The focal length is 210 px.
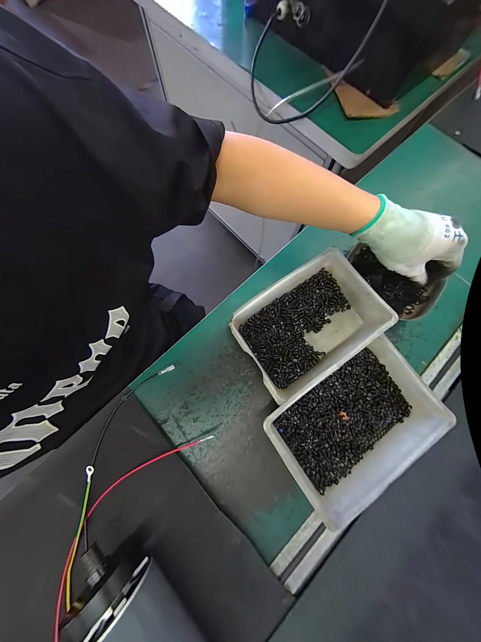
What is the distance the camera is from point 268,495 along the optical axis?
28.1 centimetres

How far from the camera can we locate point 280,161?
0.240m

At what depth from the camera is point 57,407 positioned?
247 millimetres

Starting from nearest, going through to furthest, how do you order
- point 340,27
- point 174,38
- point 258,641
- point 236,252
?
1. point 258,641
2. point 340,27
3. point 174,38
4. point 236,252

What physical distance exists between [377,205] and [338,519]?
0.368 m

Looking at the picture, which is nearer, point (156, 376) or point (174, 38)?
point (156, 376)

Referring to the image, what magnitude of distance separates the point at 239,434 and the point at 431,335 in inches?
13.52

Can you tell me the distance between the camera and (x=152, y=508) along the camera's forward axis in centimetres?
28.1

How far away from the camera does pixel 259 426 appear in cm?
30.0

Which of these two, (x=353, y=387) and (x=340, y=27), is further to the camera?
(x=340, y=27)

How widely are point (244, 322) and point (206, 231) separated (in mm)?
950

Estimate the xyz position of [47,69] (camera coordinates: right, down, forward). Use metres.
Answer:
(-0.125, -0.163, 0.134)

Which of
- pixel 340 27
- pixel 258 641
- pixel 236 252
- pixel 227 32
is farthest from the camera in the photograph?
pixel 236 252

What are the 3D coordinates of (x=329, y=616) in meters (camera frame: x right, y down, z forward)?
(0.135, 0.447, 0.312)

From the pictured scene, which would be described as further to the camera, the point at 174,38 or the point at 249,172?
the point at 174,38

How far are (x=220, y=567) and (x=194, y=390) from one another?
0.209 metres

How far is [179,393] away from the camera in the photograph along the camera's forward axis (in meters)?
0.309

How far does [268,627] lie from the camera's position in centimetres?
23.5

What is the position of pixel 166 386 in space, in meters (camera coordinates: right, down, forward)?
(-0.112, 0.099, 0.311)

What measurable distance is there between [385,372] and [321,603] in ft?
1.236

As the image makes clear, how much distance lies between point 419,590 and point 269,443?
0.249 m

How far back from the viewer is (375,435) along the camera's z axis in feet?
0.960

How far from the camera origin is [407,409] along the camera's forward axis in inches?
11.68
